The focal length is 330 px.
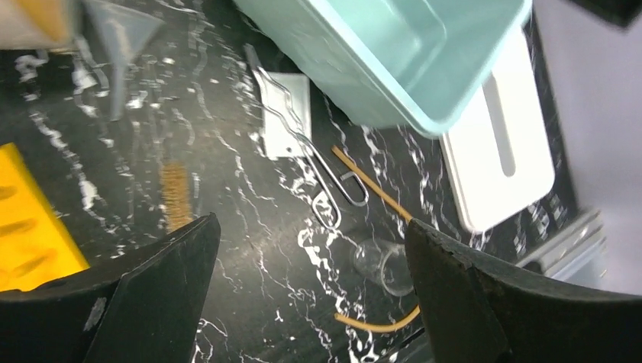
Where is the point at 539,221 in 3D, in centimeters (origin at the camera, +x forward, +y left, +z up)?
(59.0, -39.0, -7.2)

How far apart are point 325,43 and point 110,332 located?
277 mm

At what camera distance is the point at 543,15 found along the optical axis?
579 mm

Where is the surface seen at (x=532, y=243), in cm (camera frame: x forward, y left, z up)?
(58.3, -37.4, -11.0)

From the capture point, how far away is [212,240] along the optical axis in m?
0.142

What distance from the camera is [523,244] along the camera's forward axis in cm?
57.3

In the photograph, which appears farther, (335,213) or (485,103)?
(485,103)

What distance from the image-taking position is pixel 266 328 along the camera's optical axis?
1.273 feet

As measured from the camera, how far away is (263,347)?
387mm

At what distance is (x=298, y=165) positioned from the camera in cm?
40.1

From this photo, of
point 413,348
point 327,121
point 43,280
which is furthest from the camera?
point 413,348

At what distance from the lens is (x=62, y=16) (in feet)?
0.746

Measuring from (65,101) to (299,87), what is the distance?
0.779ft

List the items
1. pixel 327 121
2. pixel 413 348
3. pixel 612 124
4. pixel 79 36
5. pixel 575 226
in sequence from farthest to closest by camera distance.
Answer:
pixel 575 226, pixel 612 124, pixel 413 348, pixel 327 121, pixel 79 36

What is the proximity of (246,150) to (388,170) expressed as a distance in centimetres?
19.7

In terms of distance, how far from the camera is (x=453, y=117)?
30.6cm

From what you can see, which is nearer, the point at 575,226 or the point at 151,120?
the point at 151,120

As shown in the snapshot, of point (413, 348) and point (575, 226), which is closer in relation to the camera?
point (413, 348)

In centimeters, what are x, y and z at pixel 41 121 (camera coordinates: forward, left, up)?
(29.6, 25.8, 5.5)

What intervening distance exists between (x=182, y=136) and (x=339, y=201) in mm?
201

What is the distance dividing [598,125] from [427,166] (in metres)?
0.355

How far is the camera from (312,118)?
0.407 m

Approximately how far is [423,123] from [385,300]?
27.2 cm
